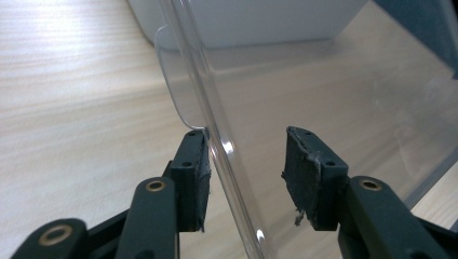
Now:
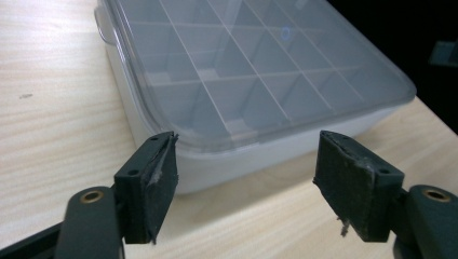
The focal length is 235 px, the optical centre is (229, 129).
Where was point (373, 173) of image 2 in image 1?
on the gripper
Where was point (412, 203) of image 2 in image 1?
on the gripper
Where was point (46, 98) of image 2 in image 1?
out of view
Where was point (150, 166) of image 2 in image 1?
on the gripper
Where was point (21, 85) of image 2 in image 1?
out of view
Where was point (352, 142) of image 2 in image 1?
on the gripper
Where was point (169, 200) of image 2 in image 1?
on the gripper
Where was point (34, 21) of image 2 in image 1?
out of view
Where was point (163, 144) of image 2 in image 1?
on the gripper
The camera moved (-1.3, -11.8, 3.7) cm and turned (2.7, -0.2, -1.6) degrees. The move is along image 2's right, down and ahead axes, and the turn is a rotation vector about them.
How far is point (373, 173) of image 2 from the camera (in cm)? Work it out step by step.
In image 1: it moves with the camera, so can't triangulate
Estimated depth ≈ 6.8 cm
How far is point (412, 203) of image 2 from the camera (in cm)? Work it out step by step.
In image 1: it moves with the camera, so can't triangulate
Estimated depth ≈ 6.1 cm
